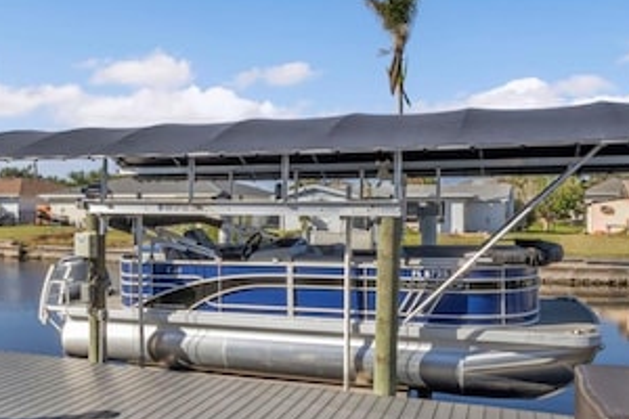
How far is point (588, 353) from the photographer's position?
819 centimetres

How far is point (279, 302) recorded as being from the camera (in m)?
9.15

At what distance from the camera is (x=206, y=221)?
10.2m

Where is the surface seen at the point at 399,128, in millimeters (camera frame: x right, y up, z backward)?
(953, 899, -8037)

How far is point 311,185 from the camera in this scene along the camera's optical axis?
11447 millimetres

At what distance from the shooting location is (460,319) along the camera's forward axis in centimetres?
866

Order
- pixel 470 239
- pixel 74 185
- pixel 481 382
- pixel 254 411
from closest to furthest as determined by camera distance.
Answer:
pixel 254 411, pixel 481 382, pixel 470 239, pixel 74 185

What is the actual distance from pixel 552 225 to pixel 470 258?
4219 centimetres

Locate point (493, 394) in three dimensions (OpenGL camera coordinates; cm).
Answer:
(216, -225, -840)

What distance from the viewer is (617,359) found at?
14.4 m

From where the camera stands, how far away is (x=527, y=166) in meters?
9.37

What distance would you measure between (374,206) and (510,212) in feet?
6.41

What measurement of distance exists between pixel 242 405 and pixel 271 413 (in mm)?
431

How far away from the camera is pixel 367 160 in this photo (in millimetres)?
10135

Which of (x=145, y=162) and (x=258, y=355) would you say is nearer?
(x=258, y=355)

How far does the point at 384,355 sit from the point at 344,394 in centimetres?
61

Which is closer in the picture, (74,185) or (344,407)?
(344,407)

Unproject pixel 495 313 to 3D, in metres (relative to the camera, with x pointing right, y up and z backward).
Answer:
(2.22, -1.29, -8.61)

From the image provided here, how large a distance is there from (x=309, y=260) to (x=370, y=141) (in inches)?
81.2

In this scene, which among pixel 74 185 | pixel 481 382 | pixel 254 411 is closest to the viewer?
pixel 254 411

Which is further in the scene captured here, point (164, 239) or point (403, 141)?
point (164, 239)

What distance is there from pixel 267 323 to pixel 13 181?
56520mm

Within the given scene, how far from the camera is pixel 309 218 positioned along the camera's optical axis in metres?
9.71
